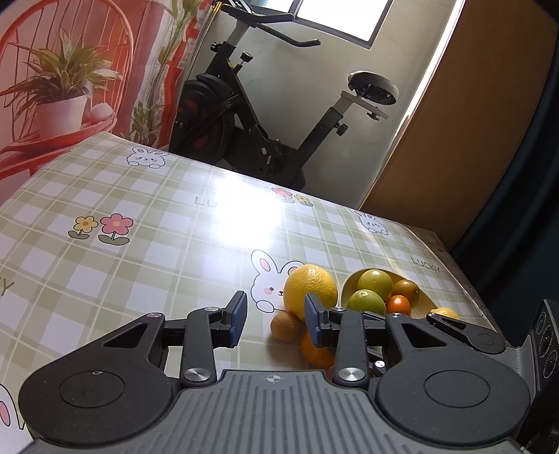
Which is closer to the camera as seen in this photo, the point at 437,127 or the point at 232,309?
the point at 232,309

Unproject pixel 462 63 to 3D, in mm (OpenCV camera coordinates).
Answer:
(474, -434, 414)

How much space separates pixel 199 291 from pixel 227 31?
4.679 feet

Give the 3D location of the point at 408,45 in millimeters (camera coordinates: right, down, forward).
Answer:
(621, -881, 846)

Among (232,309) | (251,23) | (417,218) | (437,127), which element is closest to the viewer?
(232,309)

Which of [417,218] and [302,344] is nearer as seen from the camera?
[302,344]

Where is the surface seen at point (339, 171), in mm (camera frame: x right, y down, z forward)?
(360, -355, 1369)

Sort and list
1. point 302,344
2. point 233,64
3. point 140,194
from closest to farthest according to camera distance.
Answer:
point 302,344
point 140,194
point 233,64

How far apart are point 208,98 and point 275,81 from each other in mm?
378

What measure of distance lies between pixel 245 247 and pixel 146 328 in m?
0.231

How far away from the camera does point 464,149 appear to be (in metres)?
0.514

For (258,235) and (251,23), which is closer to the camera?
(258,235)

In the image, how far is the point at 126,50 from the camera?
442mm

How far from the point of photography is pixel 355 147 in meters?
1.265

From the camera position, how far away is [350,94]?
0.824 m

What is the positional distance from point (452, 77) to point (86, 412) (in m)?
0.772

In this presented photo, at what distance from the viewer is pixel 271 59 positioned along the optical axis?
110.7 cm

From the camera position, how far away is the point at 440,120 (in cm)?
51.1

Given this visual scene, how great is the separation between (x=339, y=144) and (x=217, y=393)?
54.22 inches

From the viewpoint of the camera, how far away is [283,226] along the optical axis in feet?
1.255

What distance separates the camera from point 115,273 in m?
0.214

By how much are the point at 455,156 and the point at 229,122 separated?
0.887 meters

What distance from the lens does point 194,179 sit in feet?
1.297
